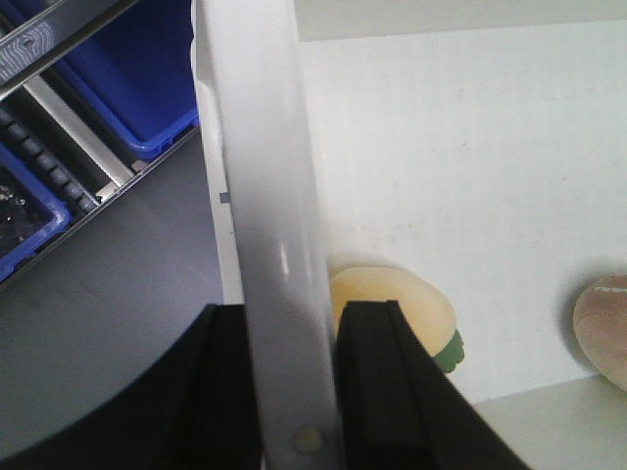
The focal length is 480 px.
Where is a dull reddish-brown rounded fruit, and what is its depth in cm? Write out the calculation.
Location: (600, 317)
Edge pixels: (600, 280), (600, 371)
Span in pixels = 371 - 280 = 91 px
Physical span ~ 6.3 cm
Distance from the camera = focal length * physical span / span in pixels = 480 * 6.3 / 91 = 33.2 cm
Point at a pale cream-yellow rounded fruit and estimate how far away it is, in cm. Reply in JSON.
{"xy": [429, 313], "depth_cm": 28.6}
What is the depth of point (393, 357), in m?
0.085
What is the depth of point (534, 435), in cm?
31.0
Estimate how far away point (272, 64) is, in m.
0.076
